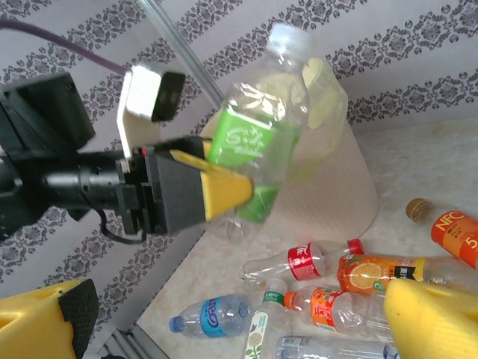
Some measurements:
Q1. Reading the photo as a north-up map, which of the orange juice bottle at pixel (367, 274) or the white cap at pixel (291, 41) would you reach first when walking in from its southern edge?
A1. the orange juice bottle

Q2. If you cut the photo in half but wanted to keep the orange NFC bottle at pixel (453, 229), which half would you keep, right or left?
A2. right

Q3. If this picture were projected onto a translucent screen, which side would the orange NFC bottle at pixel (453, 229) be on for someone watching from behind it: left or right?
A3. left

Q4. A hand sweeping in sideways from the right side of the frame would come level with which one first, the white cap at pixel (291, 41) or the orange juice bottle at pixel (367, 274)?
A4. the orange juice bottle

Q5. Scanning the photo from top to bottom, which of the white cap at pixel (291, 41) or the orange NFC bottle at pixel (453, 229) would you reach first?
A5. the white cap

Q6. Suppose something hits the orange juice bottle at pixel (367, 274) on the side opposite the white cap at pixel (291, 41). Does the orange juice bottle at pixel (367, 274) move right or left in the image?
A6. left

